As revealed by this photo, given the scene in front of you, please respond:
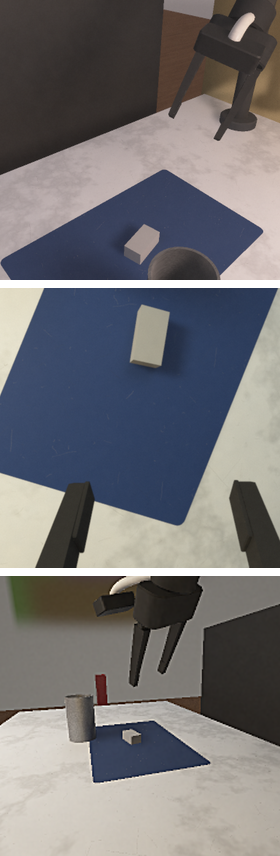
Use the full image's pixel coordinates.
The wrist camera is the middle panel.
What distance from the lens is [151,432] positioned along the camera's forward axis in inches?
11.16

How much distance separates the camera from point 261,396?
30.5cm

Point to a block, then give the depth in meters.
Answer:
(149,336), 0.253 meters

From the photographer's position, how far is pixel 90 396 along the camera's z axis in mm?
268

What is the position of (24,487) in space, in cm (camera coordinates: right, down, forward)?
(-10.9, 5.6, 26.5)

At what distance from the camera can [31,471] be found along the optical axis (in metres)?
0.26

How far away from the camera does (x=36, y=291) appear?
25.1 cm

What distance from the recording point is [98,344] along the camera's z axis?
26.5 centimetres

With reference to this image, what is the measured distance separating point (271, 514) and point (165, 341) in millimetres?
243

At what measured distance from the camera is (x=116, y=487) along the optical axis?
282mm

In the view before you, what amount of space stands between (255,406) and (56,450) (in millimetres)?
222

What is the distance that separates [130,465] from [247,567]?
198 mm

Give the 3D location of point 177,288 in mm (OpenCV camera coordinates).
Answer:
(38, -143, 274)

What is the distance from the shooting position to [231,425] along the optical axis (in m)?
0.30

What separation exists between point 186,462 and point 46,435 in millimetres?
146
